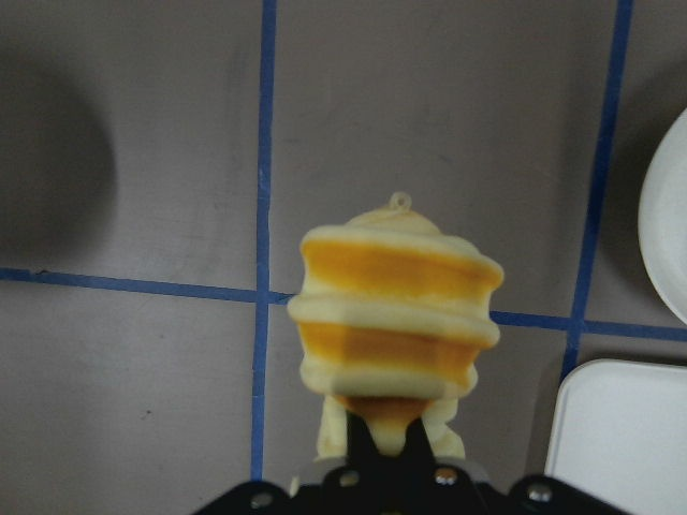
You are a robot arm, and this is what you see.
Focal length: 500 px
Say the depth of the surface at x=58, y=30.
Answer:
It's 36.0 centimetres away.
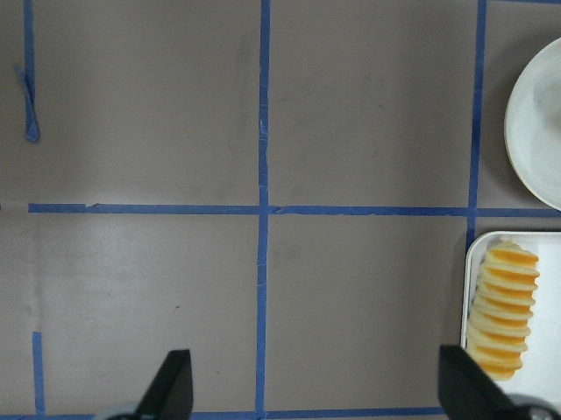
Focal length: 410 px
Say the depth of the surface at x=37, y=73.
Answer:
It's 42.2 centimetres away.
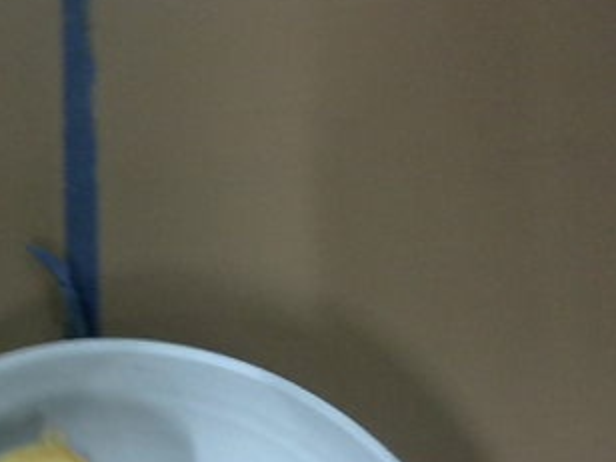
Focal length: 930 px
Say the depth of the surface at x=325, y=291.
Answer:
It's 25.8 centimetres away.
